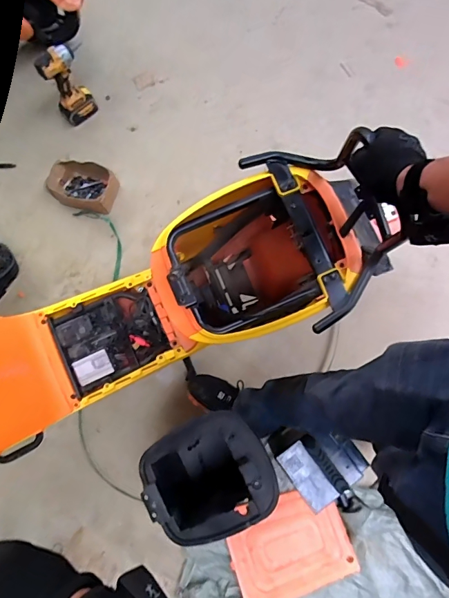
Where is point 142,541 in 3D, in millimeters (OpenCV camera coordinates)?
(-256, 758, 1219)

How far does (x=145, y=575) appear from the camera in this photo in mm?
341

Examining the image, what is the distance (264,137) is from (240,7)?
0.516 meters

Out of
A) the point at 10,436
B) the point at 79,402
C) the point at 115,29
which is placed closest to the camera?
the point at 10,436

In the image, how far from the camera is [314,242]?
69.0cm

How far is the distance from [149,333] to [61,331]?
234mm

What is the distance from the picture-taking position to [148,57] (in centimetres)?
145.7

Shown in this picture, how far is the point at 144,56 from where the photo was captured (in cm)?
144.8

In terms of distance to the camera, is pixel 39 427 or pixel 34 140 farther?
pixel 34 140

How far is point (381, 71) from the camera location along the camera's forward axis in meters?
1.484

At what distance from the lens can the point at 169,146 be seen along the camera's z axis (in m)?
1.434

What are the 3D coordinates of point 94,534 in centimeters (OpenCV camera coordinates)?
(-41.2, 74.7, 123.2)

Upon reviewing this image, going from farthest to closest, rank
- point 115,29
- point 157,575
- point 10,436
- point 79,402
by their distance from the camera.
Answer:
1. point 115,29
2. point 157,575
3. point 79,402
4. point 10,436

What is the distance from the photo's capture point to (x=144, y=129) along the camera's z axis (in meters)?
1.438

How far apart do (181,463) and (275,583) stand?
40.2 cm

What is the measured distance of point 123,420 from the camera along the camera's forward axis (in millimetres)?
1226

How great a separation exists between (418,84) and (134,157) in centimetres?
110.7

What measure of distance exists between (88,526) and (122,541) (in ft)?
0.389

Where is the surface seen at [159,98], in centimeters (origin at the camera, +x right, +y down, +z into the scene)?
(-24.6, -75.5, 146.4)

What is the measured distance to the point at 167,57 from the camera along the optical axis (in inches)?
59.08

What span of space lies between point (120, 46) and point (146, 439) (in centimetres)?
137.7

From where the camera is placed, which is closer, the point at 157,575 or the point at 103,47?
the point at 157,575

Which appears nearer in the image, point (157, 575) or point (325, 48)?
point (157, 575)
